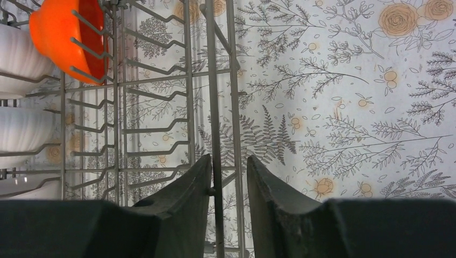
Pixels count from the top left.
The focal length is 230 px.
How far in front of the end effector tip, along its axis, is the orange bowl at (56, 26)? [cm]
14.3 cm
In a straight line, how far is the white bowl at (22, 62) from the fingertips? [cm]
24.6 cm
Sideways, where's the orange bowl at (56, 26) compared to the fingertips? [cm]
left 17.1 cm
